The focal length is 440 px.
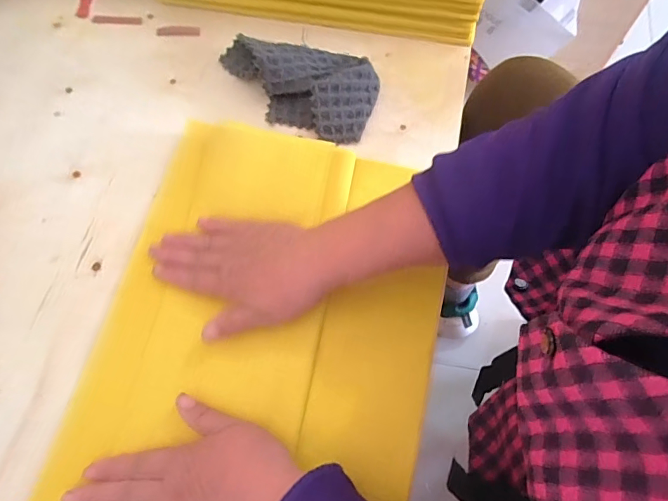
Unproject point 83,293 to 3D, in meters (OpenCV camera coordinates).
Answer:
(-0.222, 0.040, 0.418)

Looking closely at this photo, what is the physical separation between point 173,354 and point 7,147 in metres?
0.294

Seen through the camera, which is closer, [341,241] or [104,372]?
[341,241]

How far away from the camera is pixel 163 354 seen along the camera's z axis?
0.382 m

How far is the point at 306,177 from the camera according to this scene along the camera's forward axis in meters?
0.432

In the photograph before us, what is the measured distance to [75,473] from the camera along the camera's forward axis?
340 millimetres

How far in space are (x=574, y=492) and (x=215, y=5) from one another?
23.00 inches

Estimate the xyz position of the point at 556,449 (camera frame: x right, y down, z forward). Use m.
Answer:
(0.111, 0.100, 0.207)

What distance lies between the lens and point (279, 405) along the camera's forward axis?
1.152 feet

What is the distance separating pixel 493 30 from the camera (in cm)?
84.3

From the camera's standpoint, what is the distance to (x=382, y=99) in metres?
0.491

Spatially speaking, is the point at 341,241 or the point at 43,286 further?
the point at 43,286

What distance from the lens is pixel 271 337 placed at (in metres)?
0.373

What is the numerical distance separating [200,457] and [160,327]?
0.123 metres

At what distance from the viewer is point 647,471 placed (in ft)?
0.527

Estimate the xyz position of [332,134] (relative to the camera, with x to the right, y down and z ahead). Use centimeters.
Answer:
(0.1, -11.7, 46.4)

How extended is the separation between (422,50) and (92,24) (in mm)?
379

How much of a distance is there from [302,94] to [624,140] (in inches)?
12.36

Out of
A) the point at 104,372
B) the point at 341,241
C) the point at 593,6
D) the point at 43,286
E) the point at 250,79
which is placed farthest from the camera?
the point at 593,6

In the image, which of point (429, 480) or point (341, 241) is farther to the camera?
point (429, 480)

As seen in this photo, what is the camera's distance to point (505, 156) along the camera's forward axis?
11.68 inches

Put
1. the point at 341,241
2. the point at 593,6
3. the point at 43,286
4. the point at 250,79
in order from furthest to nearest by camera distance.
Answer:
the point at 593,6 > the point at 250,79 > the point at 43,286 > the point at 341,241

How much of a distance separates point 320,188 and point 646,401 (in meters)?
0.326
